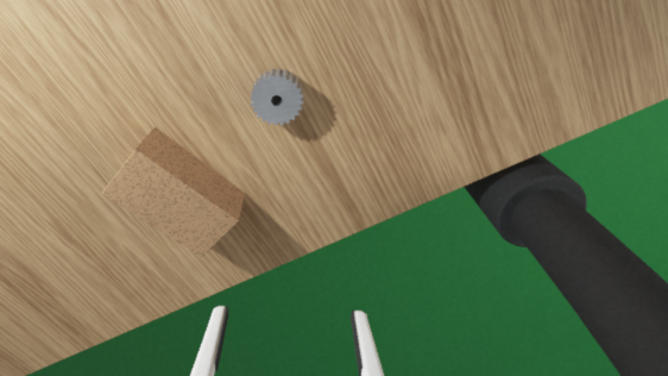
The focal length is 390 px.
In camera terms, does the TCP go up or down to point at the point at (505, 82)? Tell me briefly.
Needs to go up.

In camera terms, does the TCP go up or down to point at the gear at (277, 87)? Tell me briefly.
Needs to go up.

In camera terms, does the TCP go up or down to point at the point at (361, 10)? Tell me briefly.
Needs to go up.

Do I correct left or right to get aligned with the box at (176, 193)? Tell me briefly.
Easy: left.

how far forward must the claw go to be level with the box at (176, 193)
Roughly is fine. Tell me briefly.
Approximately 0.20m.

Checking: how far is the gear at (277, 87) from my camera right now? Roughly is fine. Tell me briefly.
The camera is 0.34m from the gear at (277, 87).

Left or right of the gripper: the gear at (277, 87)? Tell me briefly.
Left, judging by the image.

